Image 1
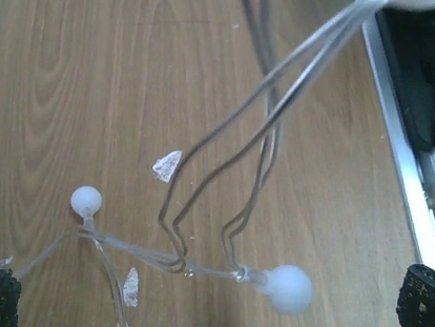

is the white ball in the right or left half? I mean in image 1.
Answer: left
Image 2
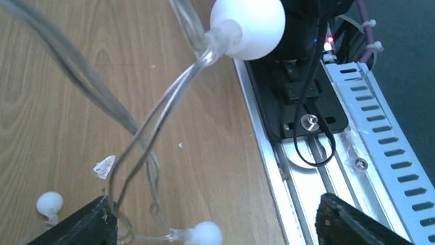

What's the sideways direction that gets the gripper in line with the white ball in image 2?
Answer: left
